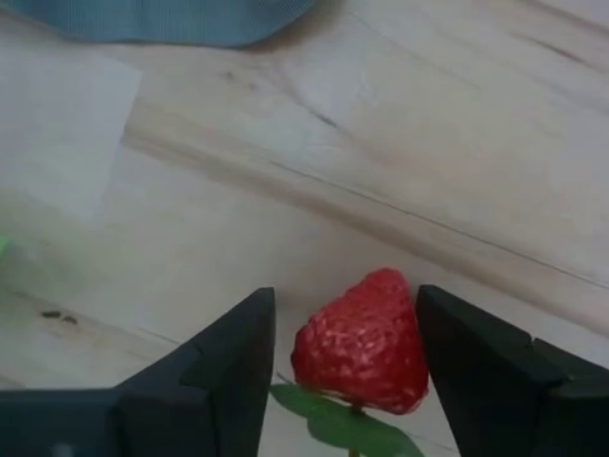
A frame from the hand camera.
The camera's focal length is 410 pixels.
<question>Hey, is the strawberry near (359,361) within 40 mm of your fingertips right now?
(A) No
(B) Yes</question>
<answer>B</answer>
